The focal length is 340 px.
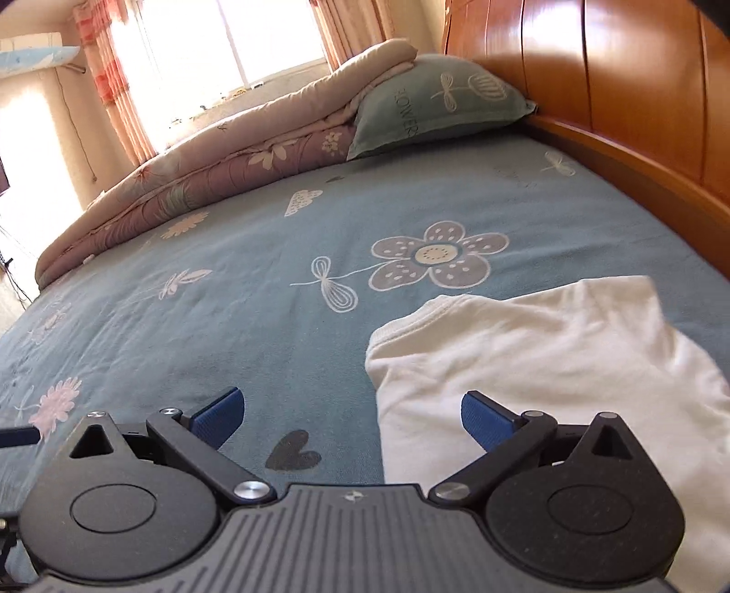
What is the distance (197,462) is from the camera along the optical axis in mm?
63

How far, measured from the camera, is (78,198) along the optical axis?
6.168 feet

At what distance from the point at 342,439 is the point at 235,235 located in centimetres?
49.6

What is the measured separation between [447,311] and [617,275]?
0.181 meters

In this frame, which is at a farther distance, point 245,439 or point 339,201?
point 339,201

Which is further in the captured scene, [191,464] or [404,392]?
[404,392]

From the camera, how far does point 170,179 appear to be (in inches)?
35.21

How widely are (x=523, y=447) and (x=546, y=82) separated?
0.737 m

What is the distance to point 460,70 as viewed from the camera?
62.5 centimetres

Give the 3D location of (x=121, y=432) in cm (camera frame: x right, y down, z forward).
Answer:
(-6.4, 3.3, 7.4)

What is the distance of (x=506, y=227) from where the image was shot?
1.191ft

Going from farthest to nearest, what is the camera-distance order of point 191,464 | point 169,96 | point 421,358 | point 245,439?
point 169,96 → point 245,439 → point 421,358 → point 191,464

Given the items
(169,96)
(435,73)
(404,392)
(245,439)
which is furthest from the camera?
(169,96)

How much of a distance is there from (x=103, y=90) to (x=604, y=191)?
10.486 ft

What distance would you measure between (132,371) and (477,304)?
0.394m

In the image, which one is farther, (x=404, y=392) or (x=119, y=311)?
(x=119, y=311)

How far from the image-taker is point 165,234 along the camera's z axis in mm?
813

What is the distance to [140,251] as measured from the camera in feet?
2.547

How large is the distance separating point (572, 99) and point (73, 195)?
115.99 inches

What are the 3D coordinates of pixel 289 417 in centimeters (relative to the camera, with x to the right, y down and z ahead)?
(-4.8, 7.8, 24.5)

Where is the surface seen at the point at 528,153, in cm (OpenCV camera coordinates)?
(34.0, -31.1, 54.4)

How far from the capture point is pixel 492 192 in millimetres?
448

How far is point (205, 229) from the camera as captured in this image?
2.342 ft
